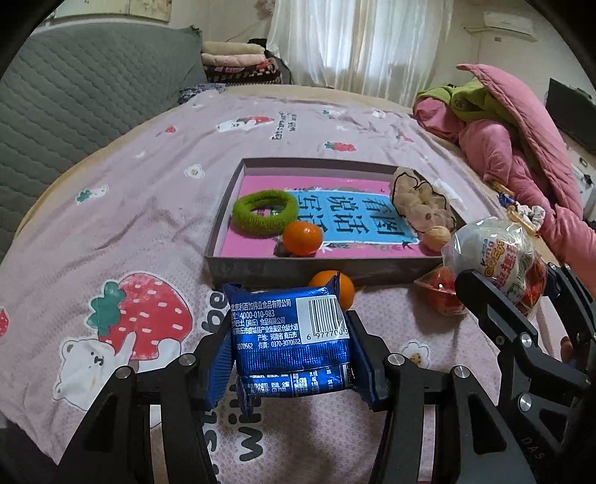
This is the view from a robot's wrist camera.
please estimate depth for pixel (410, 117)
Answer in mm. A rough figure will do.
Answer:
887 millimeters
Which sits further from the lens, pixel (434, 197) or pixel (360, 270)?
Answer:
Pixel (434, 197)
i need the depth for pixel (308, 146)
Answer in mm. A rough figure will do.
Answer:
453 millimeters
